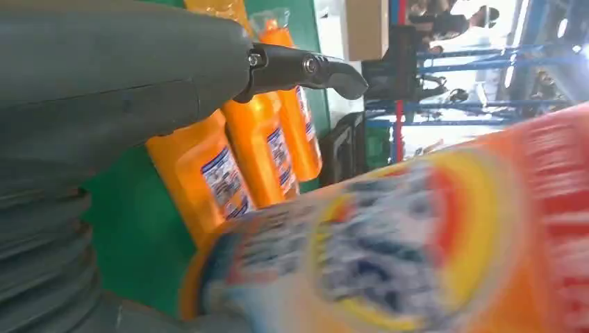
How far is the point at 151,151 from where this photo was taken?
26.7 centimetres

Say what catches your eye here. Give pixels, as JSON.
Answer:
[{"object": "held bottle", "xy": [417, 243]}]

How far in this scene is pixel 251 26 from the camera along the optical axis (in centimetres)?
42.4

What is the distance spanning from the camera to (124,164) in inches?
10.54
